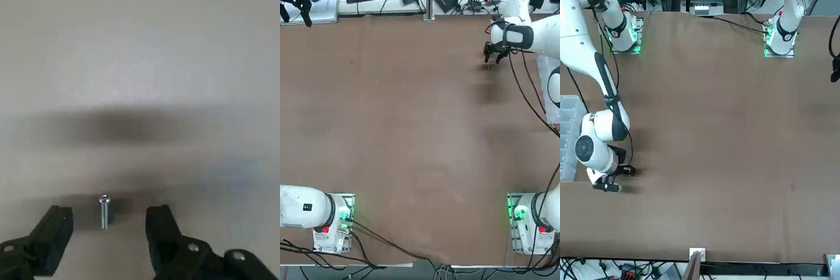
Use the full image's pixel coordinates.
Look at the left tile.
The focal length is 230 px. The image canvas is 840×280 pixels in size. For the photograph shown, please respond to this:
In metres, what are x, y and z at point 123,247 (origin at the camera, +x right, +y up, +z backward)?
(-0.014, -0.088, -0.183)

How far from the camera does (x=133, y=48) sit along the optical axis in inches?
6.43

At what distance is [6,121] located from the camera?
0.166 metres

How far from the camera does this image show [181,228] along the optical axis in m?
0.183

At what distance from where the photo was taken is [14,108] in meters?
0.165

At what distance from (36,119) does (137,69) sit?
0.277 feet

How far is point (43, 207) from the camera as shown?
0.577ft

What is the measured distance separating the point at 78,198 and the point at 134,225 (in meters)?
0.050

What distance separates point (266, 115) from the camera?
17.4 centimetres

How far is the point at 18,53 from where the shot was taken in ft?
0.525

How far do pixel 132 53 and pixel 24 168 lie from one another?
0.396ft

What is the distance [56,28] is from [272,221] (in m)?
0.222

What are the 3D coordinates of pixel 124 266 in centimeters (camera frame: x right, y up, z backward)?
(-1.3, -10.5, -18.5)

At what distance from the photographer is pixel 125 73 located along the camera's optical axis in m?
0.165
